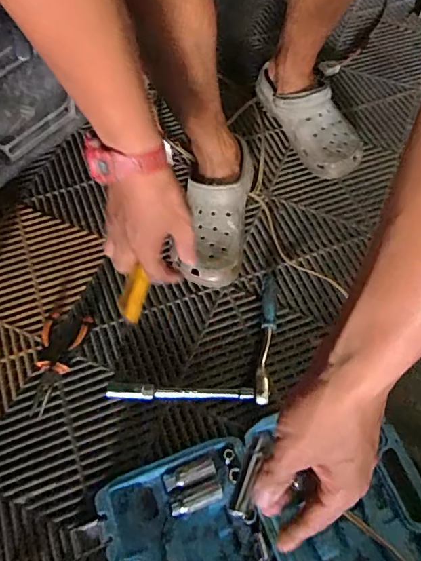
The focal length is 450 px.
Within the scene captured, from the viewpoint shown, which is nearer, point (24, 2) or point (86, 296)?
point (24, 2)

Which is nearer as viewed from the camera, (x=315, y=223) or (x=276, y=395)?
(x=276, y=395)

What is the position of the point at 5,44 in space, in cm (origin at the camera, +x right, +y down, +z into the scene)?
(-25.2, -28.9, 55.5)

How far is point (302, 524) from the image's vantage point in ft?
1.107

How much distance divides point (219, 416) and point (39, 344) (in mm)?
284

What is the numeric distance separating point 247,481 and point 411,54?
39.51 inches

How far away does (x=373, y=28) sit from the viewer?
1.034 m

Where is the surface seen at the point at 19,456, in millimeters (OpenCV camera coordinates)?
(-250, 231, 600)

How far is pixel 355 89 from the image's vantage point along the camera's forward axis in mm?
954

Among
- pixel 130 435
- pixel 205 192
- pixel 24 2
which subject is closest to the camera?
pixel 24 2

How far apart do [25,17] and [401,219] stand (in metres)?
0.267

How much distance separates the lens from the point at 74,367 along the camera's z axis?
2.157 feet

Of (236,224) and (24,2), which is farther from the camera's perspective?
(236,224)

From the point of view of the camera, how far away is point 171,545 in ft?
1.773

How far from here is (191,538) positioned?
55.1cm

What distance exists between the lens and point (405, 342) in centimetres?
25.4

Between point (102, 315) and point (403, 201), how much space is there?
0.550 meters

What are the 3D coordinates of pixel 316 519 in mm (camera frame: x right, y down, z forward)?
(77, 172, 328)

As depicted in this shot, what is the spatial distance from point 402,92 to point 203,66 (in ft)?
1.866

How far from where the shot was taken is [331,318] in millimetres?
700

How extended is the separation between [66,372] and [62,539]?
0.209 meters

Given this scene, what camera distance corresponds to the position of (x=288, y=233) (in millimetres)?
777

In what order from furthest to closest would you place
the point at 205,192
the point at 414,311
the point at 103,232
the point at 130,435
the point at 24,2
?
1. the point at 103,232
2. the point at 205,192
3. the point at 130,435
4. the point at 24,2
5. the point at 414,311
